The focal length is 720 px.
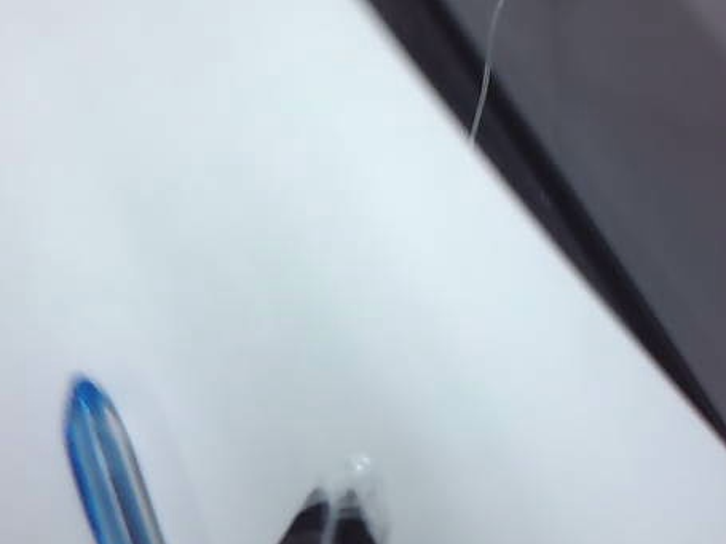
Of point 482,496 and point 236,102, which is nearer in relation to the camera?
point 482,496

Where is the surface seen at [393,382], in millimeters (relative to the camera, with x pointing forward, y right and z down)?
(239, 10, 36)

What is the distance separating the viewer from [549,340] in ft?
0.805

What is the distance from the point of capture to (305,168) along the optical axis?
26.3 centimetres

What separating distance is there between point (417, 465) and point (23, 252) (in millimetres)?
147

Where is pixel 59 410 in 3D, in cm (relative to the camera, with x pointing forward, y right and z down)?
(23.1, -9.3, 4.2)

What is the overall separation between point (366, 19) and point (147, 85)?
88 mm

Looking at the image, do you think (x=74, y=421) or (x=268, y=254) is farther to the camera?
(x=268, y=254)

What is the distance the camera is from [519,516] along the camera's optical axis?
228 mm

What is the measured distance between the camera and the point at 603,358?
0.244 metres

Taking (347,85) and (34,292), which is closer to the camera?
(34,292)

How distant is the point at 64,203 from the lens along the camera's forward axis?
0.255 metres

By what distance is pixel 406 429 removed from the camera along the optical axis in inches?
9.22

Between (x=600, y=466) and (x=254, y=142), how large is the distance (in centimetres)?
16.2

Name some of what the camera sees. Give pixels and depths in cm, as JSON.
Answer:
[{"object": "desk", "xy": [193, 165], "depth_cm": 26.1}, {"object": "pen", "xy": [117, 492], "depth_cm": 22.2}]

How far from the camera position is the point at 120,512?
0.220 metres

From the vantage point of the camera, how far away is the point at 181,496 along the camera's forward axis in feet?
0.738

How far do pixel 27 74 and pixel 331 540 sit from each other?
24.2 centimetres
